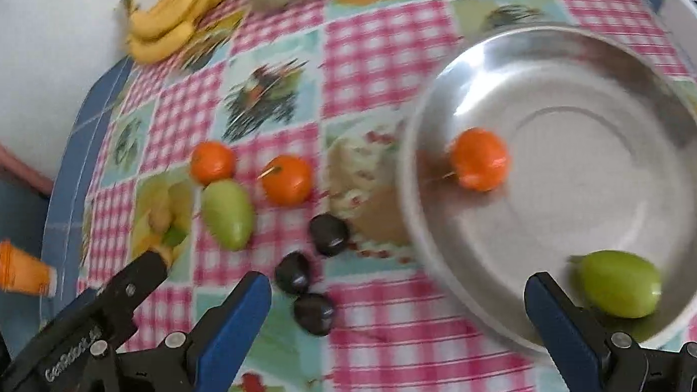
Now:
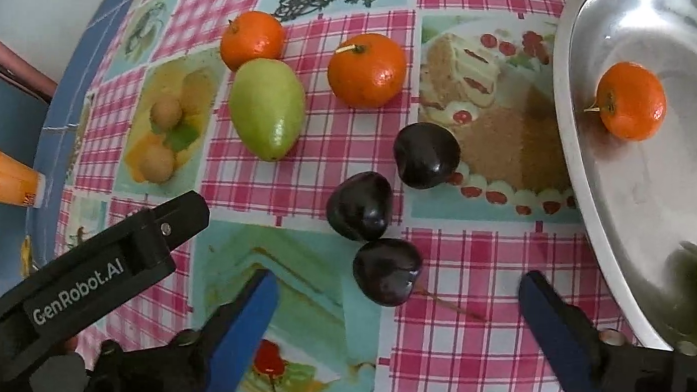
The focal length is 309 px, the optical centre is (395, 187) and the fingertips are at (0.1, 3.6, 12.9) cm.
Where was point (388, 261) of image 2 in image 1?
[313, 307]
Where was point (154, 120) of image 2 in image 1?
[151, 223]
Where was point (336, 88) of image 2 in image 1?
[269, 197]
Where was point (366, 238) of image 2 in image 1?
[299, 293]
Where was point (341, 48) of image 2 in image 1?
[267, 168]
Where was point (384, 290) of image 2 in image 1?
[312, 327]
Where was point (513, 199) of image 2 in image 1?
[398, 253]
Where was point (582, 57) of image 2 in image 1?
[438, 133]
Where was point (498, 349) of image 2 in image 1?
[403, 361]
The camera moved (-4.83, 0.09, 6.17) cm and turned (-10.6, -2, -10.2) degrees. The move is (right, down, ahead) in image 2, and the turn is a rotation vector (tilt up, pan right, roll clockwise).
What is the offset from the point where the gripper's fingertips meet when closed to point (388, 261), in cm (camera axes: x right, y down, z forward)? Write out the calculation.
Same point in image 1: (313, 307)
Lens distortion: too large to triangulate
Estimated depth ~ 11.2 cm
Right of the camera = (x - centre x) * depth / focal length = (388 - 395) * 11.2 / 309 = -0.3 cm
Down from the camera = (y - centre y) * depth / focal length = (261 - 187) * 11.2 / 309 = 2.7 cm
Offset = (right, down, depth) - fingertips = (-0.3, 2.7, 11.2) - (0.1, 3.6, 12.9) = (-0.4, -0.9, -1.7) cm
Between the fingers? maybe
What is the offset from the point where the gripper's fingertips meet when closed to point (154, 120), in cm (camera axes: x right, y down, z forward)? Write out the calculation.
Same point in image 1: (151, 223)
Lens distortion: too large to triangulate
Estimated depth ~ 15.3 cm
Right of the camera ~ -15.8 cm
Down from the camera ~ -4.4 cm
Offset = (right, down, depth) - fingertips = (-15.8, -4.4, 15.3) - (0.1, 3.6, 12.9) = (-15.9, -8.0, 2.4) cm
Between the fingers? no
